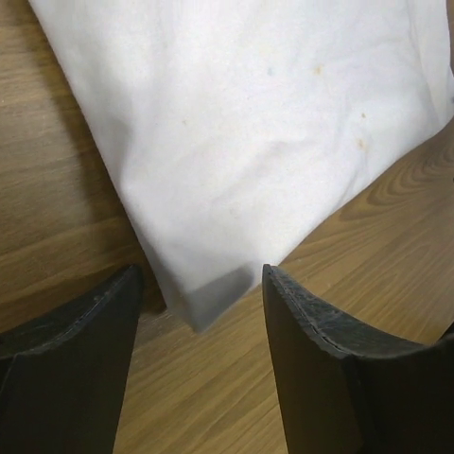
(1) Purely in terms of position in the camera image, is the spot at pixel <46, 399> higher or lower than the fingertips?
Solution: lower
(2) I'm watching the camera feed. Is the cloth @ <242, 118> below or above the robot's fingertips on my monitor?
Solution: above
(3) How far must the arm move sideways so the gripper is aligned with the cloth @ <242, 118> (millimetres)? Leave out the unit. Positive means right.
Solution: 17
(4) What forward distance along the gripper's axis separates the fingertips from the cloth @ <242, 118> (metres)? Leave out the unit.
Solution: 0.056
